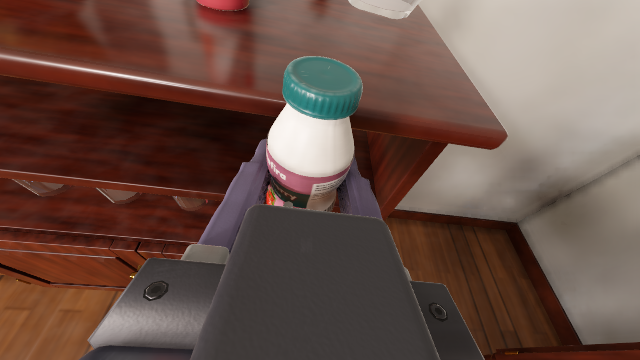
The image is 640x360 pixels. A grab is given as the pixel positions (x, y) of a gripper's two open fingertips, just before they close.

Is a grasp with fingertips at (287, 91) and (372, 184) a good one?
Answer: Yes

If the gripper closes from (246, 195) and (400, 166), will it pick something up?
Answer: No

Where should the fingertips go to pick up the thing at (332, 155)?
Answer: [[248, 153], [362, 120]]

